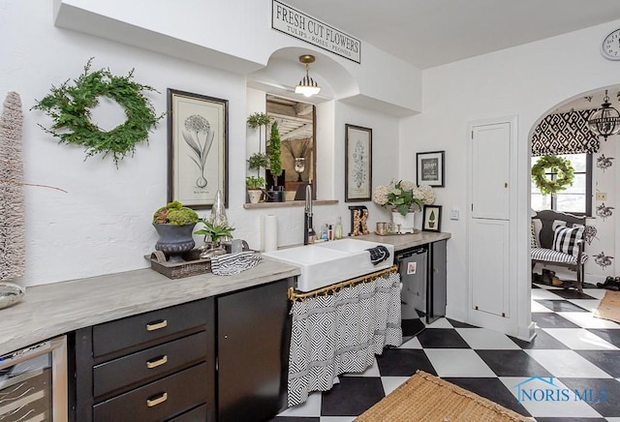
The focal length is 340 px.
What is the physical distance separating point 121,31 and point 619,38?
3.46 m

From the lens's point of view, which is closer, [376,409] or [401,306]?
[376,409]

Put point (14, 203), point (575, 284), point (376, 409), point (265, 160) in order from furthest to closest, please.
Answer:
1. point (575, 284)
2. point (265, 160)
3. point (376, 409)
4. point (14, 203)

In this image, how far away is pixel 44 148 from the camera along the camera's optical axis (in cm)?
171

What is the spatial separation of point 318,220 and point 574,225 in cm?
396

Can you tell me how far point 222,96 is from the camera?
2.36 meters

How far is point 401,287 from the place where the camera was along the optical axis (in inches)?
111

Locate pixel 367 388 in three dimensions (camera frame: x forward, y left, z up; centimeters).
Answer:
(233, -39, -121)

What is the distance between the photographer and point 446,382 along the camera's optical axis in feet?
7.73

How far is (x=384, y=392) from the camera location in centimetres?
229

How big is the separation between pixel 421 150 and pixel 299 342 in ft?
8.59

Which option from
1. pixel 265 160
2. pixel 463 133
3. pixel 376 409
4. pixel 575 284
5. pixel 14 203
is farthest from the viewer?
pixel 575 284

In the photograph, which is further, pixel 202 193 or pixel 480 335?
pixel 480 335

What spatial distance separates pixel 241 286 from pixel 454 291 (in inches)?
103

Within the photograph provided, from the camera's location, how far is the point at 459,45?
3.12 m

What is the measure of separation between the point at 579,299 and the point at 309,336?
12.9 ft

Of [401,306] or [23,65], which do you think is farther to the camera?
[401,306]

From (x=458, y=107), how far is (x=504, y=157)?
0.70 meters

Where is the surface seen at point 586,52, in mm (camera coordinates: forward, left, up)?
(2777, -2237, 1281)

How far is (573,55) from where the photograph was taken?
9.32 feet

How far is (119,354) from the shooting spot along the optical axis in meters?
1.41

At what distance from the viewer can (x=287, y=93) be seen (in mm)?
2961

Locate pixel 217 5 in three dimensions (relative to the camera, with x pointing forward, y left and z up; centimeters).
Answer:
(200, 54, 120)
